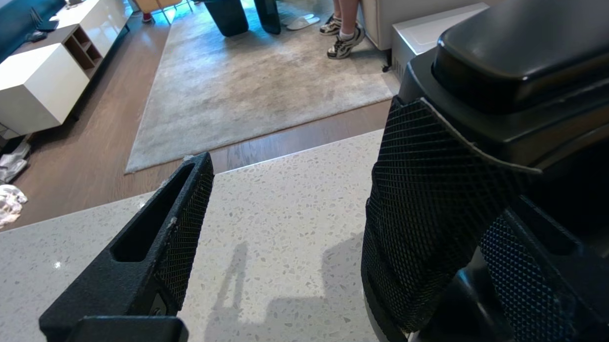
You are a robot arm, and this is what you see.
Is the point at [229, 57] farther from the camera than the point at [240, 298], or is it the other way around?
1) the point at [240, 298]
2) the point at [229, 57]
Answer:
2)
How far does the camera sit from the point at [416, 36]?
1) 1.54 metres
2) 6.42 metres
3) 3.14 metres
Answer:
1)
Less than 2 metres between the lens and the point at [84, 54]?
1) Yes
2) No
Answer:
2)
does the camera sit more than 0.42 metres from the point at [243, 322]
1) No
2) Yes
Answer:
1)
